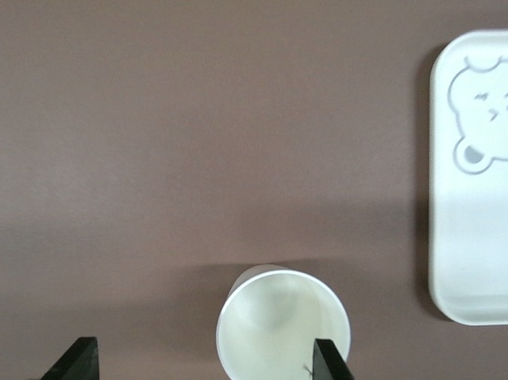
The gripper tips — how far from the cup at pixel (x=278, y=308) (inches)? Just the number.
5.2
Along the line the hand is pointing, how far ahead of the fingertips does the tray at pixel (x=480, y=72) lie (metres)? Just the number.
0.130
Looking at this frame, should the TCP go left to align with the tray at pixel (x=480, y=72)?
no
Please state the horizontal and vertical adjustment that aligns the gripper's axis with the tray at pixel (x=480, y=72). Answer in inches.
right: 8.0 and up: 6.5
